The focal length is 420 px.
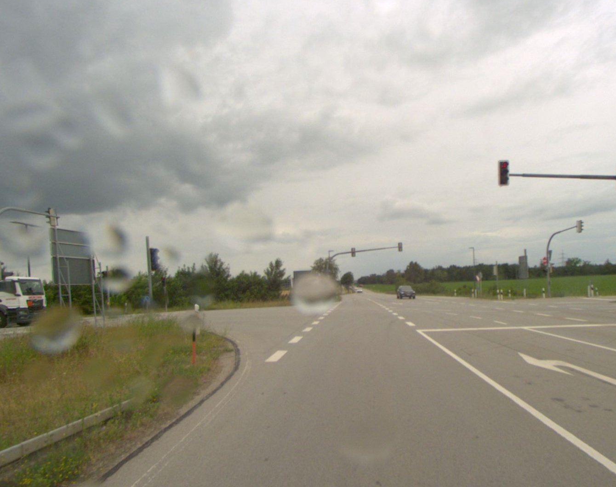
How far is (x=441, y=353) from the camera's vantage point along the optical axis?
945 cm

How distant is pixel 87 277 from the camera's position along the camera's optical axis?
1713 cm

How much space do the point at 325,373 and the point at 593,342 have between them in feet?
25.0

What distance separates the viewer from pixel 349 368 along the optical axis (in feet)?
26.9

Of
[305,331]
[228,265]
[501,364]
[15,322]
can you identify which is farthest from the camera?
[228,265]

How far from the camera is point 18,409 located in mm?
6085

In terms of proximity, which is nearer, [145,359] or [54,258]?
[145,359]

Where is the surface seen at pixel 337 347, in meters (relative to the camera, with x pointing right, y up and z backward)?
(0.84, -2.84, -11.11)

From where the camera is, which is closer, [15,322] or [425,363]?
[425,363]

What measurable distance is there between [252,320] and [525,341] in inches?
567

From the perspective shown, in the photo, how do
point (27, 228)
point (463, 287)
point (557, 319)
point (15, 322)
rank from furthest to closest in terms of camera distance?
1. point (463, 287)
2. point (27, 228)
3. point (15, 322)
4. point (557, 319)

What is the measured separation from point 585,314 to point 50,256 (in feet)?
74.4

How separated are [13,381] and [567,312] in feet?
72.3

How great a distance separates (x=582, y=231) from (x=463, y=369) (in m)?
33.1

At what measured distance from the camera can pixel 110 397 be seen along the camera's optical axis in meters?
6.96

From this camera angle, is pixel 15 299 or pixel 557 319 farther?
pixel 15 299

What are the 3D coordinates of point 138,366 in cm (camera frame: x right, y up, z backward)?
(-348, -261, -898)

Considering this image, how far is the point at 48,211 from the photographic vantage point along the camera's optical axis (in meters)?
25.6

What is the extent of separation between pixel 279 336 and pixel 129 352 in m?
4.75

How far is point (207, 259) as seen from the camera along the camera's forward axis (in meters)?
54.0

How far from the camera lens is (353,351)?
1048 centimetres

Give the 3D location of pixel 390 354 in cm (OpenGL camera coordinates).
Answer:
(203, -268, -970)

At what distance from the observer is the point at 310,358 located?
9.63 metres
